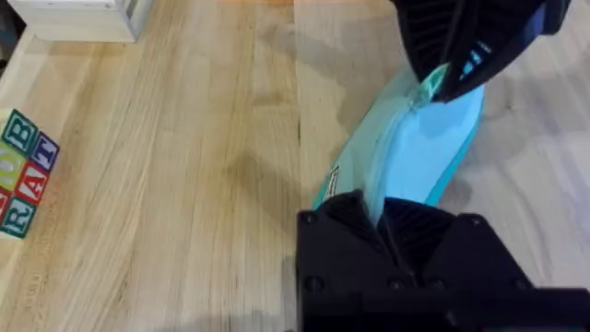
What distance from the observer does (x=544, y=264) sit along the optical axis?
10.39 inches

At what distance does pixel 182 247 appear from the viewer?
0.27 m

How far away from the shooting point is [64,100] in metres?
0.34

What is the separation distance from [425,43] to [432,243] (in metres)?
0.12

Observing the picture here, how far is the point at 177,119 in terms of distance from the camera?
33.3 centimetres

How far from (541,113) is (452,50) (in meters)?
0.22

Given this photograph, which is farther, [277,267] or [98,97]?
[98,97]

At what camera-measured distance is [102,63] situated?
14.52 inches

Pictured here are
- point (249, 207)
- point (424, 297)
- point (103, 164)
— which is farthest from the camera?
point (103, 164)

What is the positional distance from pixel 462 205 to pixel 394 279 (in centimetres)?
21.4

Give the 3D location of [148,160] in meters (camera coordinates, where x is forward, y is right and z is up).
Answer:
(0.312, -0.133, 0.008)

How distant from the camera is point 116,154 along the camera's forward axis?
316 millimetres

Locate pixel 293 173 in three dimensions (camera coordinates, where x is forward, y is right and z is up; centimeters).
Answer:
(30.4, 0.1, -0.4)

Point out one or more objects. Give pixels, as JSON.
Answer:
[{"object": "blue cloth", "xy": [405, 147]}]

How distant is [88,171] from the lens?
308 millimetres

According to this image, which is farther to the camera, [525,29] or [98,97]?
[98,97]

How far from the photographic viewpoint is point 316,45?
1.234 feet

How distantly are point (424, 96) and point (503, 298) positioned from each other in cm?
11.3
